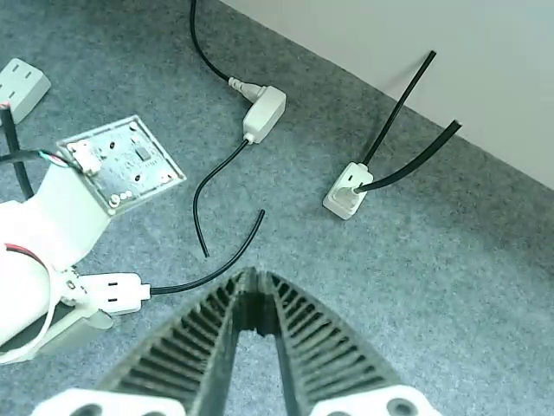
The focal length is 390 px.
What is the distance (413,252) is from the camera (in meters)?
0.375

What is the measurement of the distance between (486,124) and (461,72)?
0.069 meters

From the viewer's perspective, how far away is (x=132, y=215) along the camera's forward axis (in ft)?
1.081

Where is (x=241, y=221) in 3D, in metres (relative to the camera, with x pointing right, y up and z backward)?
(-0.041, -0.012, -0.349)

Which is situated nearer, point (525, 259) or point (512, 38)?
point (512, 38)

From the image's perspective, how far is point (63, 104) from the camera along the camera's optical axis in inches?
13.66

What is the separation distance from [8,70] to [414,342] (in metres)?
0.420

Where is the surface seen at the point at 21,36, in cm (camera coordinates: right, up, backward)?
(-24.6, 15.8, -35.8)

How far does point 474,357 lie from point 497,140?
219 mm

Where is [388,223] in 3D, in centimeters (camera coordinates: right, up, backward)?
(9.8, -1.4, -37.9)

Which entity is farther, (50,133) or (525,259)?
(525,259)

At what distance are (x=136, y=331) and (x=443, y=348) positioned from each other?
0.265 meters

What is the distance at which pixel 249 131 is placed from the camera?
1.164 feet

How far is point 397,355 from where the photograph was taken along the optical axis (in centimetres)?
34.3

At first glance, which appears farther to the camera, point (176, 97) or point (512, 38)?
point (176, 97)

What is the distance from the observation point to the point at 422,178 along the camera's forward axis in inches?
15.81

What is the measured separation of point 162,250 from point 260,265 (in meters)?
0.084

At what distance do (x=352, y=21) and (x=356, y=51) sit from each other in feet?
0.109

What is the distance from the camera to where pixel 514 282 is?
1.275ft

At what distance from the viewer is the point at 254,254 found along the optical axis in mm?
343

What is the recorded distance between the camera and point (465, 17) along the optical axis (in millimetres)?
318
